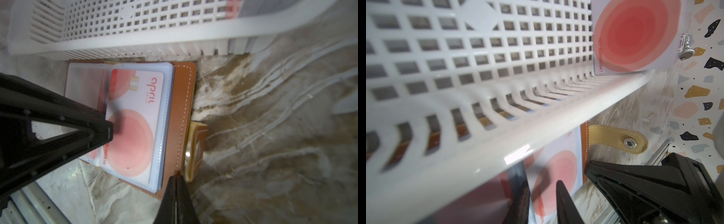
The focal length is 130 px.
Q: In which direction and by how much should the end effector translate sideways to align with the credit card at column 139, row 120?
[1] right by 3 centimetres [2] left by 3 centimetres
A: [2] left by 3 centimetres
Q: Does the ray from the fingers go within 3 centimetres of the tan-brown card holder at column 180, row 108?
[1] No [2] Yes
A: [1] No
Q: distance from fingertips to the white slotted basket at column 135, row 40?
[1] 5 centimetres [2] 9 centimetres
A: [2] 9 centimetres
